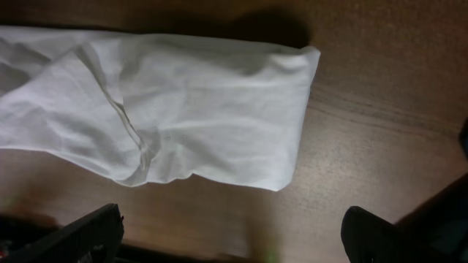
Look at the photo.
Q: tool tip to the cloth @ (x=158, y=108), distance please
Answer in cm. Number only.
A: 15.9
